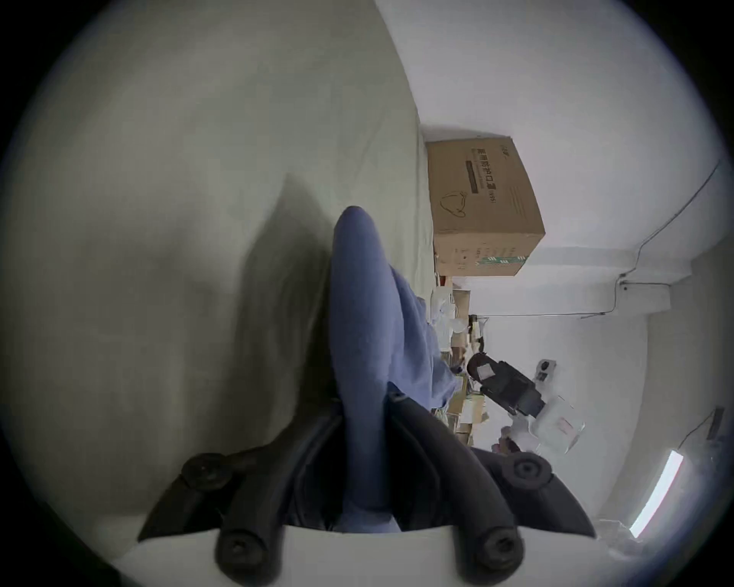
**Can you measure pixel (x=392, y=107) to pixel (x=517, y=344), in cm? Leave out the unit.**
298.5

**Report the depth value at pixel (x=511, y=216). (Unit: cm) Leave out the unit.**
72.7

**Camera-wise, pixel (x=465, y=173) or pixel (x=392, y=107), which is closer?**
pixel (x=392, y=107)

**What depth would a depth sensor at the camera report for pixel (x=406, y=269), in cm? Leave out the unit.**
30.7

